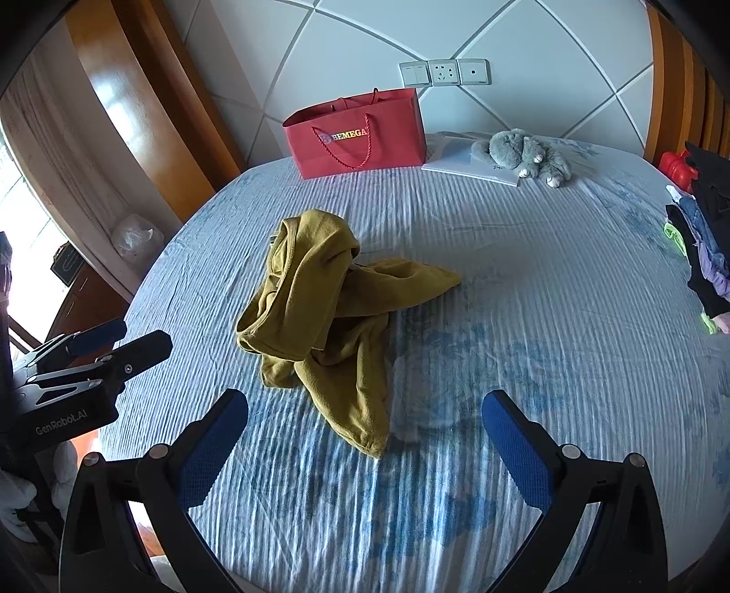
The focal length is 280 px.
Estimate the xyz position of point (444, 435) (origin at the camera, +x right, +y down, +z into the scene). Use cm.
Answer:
(7.7, 11.8, 23.8)

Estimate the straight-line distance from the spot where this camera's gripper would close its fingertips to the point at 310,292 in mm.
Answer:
150

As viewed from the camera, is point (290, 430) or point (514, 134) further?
point (514, 134)

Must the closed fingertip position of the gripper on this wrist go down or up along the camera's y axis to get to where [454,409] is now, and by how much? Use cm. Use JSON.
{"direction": "down", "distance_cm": 5.9}

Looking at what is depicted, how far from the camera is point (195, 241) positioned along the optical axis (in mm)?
591

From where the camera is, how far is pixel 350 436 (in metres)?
0.246

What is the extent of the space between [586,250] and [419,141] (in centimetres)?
35.3

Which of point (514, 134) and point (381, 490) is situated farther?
point (514, 134)

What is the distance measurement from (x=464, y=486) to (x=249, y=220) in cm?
60.4

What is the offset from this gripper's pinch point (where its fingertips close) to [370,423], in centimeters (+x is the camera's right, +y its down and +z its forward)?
(0.6, 6.9, 11.5)

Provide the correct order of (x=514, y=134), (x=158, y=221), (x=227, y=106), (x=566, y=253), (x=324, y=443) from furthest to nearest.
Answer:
(x=158, y=221)
(x=227, y=106)
(x=514, y=134)
(x=566, y=253)
(x=324, y=443)

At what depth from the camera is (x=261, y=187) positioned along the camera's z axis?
0.643 metres

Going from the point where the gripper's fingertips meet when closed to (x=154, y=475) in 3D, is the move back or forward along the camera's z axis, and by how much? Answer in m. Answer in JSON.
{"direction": "back", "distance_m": 0.074}

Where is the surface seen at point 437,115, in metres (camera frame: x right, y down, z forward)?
(0.231, -0.598, 0.690)

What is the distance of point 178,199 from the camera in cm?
91.6

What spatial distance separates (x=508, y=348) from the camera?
266mm

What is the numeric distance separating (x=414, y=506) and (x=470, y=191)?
0.457 m

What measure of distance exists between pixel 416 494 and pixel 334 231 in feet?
0.876

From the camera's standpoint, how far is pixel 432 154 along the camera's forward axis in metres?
0.514

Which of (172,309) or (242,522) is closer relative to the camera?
(242,522)

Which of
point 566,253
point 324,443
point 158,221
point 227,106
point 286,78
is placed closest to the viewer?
point 324,443

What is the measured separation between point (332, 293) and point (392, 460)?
170mm

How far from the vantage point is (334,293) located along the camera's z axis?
266 mm

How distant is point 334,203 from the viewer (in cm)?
49.5

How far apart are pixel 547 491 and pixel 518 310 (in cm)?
26.6

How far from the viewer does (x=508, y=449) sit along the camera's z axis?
8.6cm

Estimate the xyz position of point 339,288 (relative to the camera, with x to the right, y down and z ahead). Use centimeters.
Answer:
(-2.2, -2.0, 26.8)
